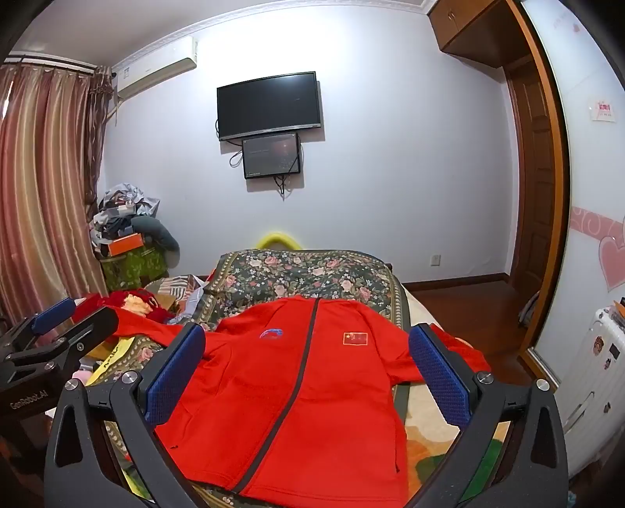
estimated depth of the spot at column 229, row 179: 158.6 centimetres.
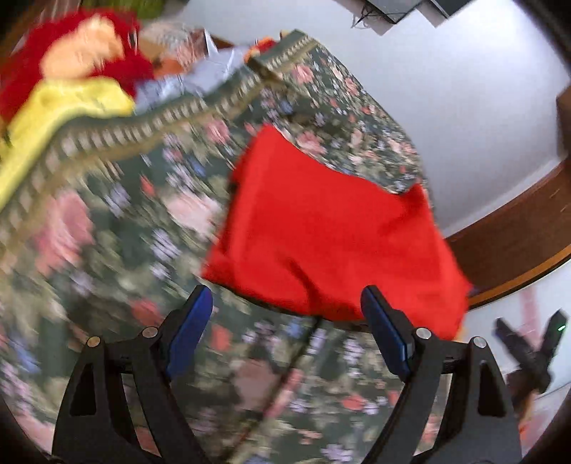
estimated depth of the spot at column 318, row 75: 35.3 centimetres.
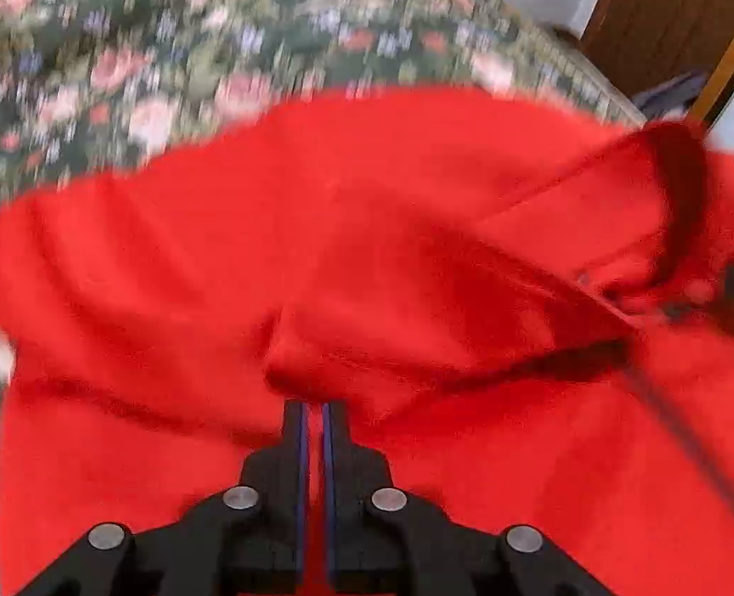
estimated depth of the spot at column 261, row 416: 13.0 centimetres.
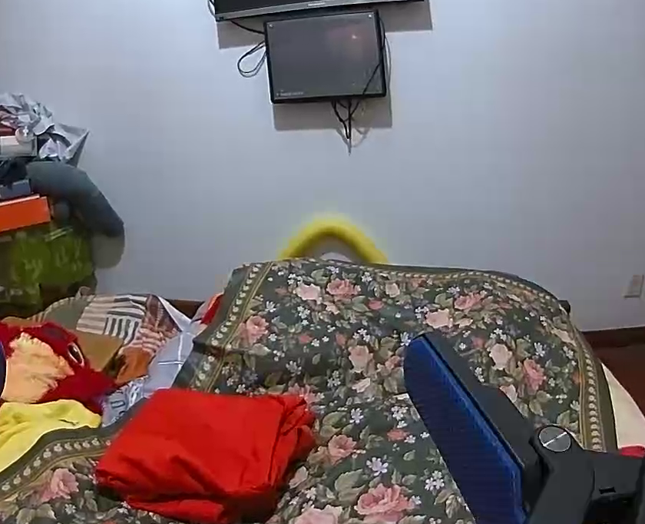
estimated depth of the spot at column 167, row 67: 153.2 centimetres.
